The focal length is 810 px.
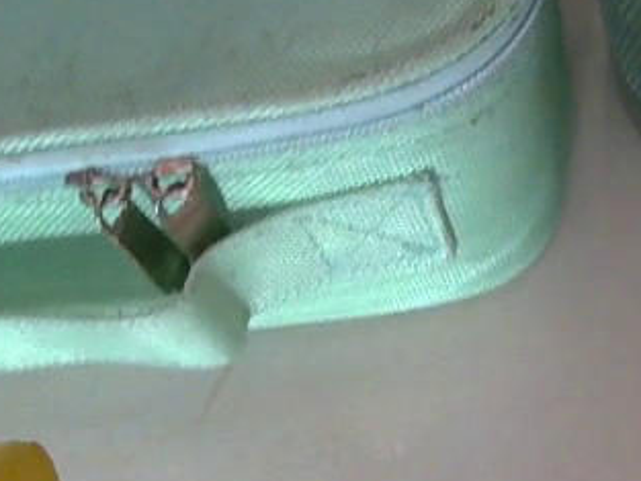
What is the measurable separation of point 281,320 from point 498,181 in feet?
0.252

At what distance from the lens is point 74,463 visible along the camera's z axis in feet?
0.772

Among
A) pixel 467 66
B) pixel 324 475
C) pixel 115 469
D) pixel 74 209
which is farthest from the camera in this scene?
pixel 115 469

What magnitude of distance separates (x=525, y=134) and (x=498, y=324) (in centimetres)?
6.1

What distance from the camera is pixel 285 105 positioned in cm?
15.6

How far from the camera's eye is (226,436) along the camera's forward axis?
0.223 metres

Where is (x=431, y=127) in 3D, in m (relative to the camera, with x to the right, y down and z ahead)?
(0.022, -0.023, 0.160)

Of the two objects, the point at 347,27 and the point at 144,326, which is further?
the point at 144,326

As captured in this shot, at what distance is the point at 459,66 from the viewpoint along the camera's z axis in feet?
0.484

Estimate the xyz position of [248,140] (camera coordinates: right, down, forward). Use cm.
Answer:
(-1.4, -2.0, 16.1)

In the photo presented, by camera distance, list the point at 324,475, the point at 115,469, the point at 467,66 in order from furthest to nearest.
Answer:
the point at 115,469 → the point at 324,475 → the point at 467,66

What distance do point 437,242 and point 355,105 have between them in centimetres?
5.1

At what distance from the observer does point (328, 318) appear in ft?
0.737

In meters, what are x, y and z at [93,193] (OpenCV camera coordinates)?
(-0.045, -0.010, 0.172)

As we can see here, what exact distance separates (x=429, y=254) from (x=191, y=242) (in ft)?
0.185

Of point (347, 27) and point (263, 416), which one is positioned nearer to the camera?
point (347, 27)

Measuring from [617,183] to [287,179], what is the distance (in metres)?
0.104

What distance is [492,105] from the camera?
0.523 ft

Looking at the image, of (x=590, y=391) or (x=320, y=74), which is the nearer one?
(x=320, y=74)

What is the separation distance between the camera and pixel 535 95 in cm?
17.1

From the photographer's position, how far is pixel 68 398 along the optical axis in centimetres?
24.8

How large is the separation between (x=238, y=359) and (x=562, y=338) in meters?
0.090

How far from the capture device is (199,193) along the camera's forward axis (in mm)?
171
